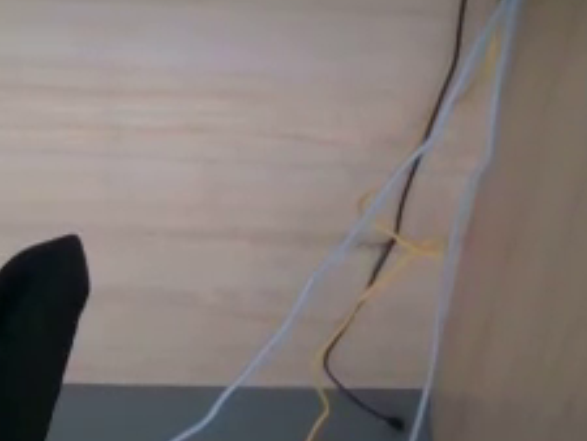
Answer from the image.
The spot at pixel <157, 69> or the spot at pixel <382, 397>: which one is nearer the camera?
The spot at pixel <157, 69>

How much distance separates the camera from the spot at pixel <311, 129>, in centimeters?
Approx. 99.5 centimetres

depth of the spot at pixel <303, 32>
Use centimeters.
Approx. 91.6 centimetres

